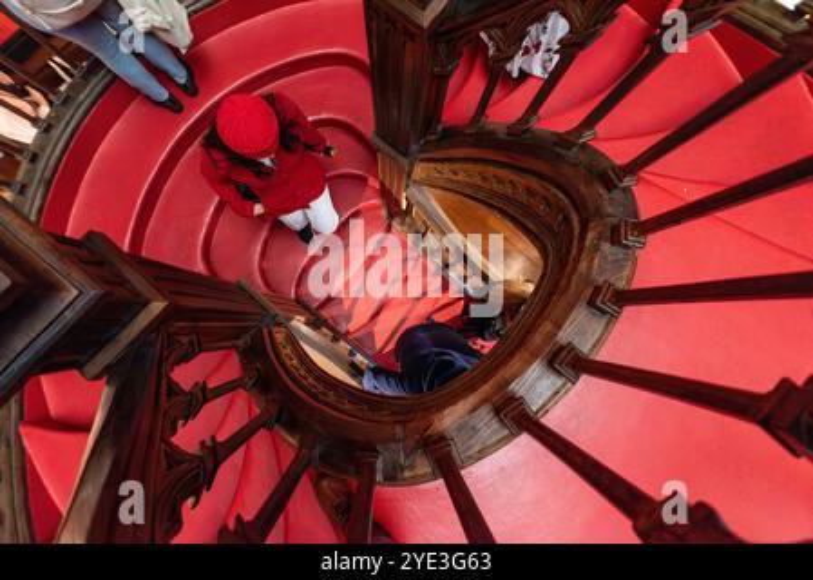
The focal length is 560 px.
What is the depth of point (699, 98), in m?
1.913
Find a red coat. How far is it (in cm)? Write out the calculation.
Position in the image: (277, 180)
Opposite edges: (219, 196), (326, 142)
Span in the image = √((326 − 219)² + (196 − 142)²) = 120 px
True span ≈ 46.4 cm
Depth = focal length × true span / span in the image = 560 × 46.4 / 120 = 216.5 cm
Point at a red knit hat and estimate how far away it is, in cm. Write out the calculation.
Position in the image: (248, 125)
Opposite edges: (227, 96), (270, 154)
Span in the image = √((270 − 227)² + (154 − 96)²) = 72 px
True span ≈ 23.9 cm
Depth = focal length × true span / span in the image = 560 × 23.9 / 72 = 185.9 cm
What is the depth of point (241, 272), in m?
2.751
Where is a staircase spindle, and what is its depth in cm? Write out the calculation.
Position in the image: (618, 486)
Opposite edges: (497, 408), (737, 542)
Span in the image = √((737 − 497)² + (542 − 408)²) = 275 px
True span ≈ 51.1 cm
Depth = focal length × true span / span in the image = 560 × 51.1 / 275 = 104.1 cm
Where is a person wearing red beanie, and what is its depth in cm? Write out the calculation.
Position in the image: (270, 164)
Opposite edges: (221, 102), (328, 232)
Span in the image = √((328 − 221)² + (232 − 102)²) = 168 px
True span ≈ 62.4 cm
Depth = focal length × true span / span in the image = 560 × 62.4 / 168 = 208.0 cm
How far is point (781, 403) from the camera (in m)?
0.926
